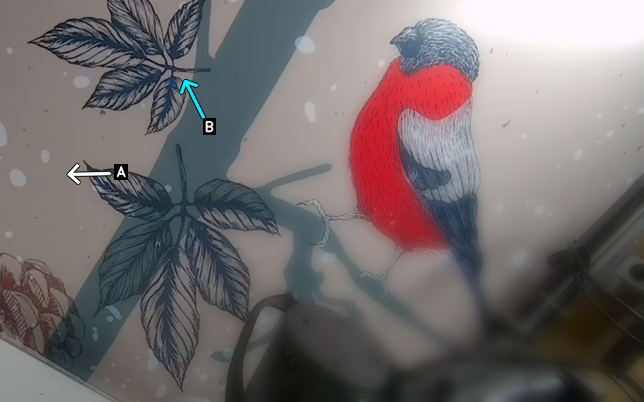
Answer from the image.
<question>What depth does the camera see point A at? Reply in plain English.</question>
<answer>I'd say 23.7 in.</answer>
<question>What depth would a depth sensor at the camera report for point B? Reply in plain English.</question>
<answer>Maybe 23.9 in.</answer>
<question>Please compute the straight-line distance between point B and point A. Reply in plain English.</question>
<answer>7.8 in</answer>
